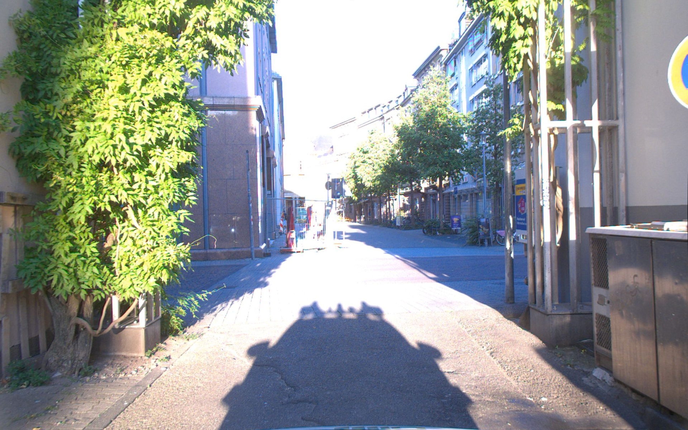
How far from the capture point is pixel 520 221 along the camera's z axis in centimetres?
848

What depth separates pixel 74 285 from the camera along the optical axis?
17.7 feet

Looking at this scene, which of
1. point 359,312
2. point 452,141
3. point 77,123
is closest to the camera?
point 77,123

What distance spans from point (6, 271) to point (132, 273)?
1.07 metres

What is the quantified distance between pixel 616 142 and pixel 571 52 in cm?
114

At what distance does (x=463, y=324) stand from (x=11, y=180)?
5.26m

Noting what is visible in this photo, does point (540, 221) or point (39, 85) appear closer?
point (39, 85)

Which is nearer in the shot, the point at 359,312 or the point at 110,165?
the point at 110,165

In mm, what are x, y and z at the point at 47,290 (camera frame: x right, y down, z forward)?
(-2899, 724, 5559)

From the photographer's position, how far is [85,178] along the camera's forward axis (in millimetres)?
5313

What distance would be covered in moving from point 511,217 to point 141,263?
5.40m

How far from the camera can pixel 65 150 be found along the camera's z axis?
5.56 m

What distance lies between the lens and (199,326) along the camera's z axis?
25.4 feet

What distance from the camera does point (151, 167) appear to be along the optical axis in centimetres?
592

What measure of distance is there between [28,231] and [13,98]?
1.22 metres

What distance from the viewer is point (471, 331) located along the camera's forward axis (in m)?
6.95

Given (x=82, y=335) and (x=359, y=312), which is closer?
(x=82, y=335)

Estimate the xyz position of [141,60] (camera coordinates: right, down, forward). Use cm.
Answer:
(-210, -145, 586)

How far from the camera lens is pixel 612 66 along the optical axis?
6549mm

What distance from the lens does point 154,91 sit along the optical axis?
5787mm

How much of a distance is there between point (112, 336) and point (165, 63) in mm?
2780

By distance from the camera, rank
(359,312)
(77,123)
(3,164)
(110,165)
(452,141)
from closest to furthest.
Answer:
1. (3,164)
2. (77,123)
3. (110,165)
4. (359,312)
5. (452,141)

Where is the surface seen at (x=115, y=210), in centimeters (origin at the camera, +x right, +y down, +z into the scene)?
(-236, -1, 584)
